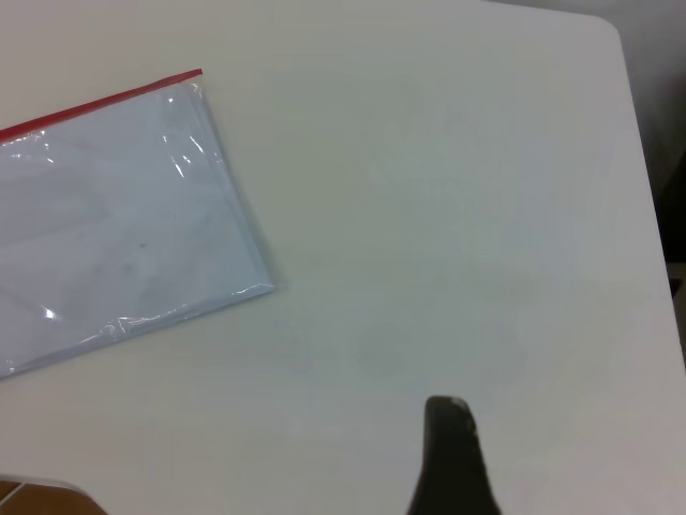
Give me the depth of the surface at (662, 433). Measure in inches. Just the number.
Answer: 18.7
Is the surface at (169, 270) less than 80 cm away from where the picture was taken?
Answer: yep
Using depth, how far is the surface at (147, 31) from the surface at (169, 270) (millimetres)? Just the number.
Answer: 273
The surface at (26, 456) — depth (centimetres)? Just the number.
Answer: 44.8
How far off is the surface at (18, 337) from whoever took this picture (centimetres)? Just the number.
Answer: 49.0
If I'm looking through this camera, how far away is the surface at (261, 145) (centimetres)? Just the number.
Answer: 59.1
